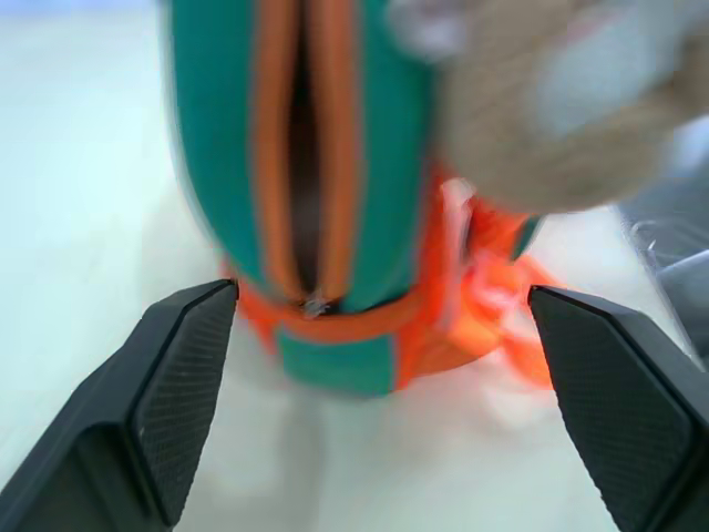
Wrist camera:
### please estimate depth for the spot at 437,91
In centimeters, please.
9.4 centimetres

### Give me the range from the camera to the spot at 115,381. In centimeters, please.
6.1 centimetres

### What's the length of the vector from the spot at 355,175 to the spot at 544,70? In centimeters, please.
4.4 centimetres

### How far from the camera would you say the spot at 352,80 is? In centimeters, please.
9.0 centimetres

